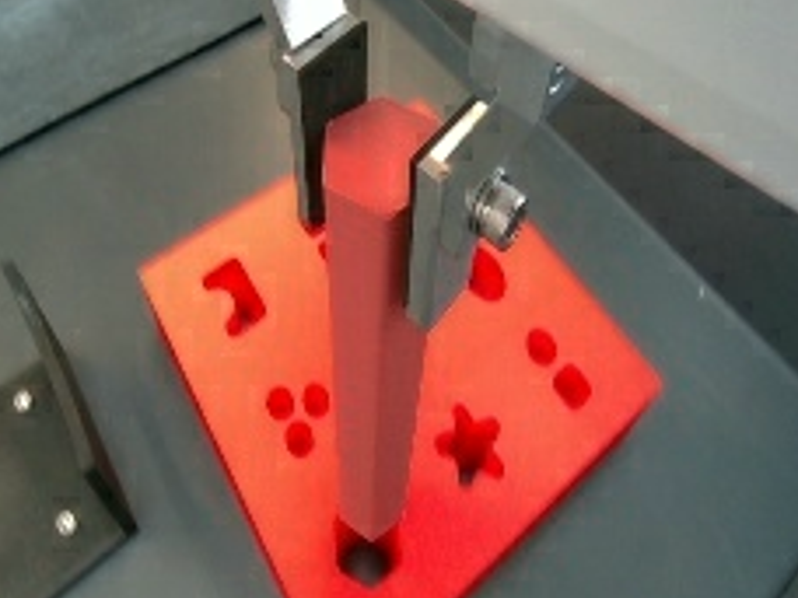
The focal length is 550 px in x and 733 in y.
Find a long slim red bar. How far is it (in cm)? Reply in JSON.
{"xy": [376, 351], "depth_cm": 15.6}
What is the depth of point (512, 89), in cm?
10.5
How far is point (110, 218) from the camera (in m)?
0.42
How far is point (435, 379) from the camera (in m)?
0.31
